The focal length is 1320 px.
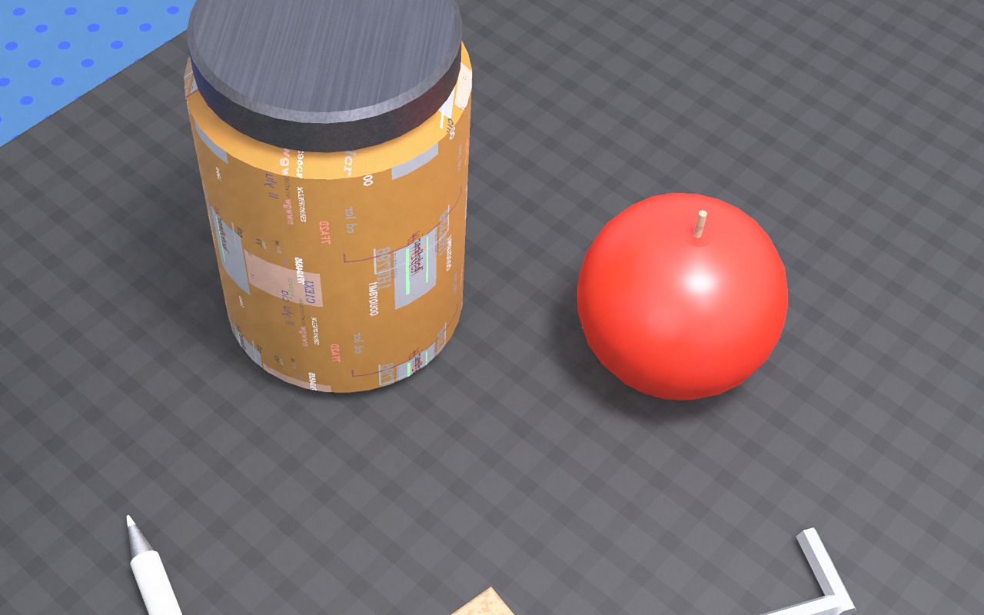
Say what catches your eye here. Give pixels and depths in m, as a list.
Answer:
- jar (334,180): 0.358 m

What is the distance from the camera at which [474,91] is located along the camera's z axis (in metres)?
0.54

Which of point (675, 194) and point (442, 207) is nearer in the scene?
point (442, 207)

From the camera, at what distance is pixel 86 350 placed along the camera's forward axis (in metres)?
0.45

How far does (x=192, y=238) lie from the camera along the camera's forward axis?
48.6 centimetres

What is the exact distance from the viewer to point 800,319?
1.561 ft

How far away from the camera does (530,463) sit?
1.427ft

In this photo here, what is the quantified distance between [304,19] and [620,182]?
0.18m

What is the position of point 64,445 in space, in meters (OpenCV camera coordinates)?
(-0.140, 0.045, 0.431)

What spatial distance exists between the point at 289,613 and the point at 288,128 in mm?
149

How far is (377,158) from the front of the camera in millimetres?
359

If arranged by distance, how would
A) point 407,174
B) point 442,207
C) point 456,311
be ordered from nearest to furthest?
point 407,174 → point 442,207 → point 456,311

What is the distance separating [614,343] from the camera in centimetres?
42.0

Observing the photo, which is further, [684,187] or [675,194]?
[684,187]

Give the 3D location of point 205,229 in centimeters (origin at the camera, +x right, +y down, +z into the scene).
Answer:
(-10.6, -2.9, 48.9)

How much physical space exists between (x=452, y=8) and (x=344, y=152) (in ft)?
0.17

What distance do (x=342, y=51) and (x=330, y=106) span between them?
0.02 m

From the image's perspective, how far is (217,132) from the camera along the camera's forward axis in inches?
14.30
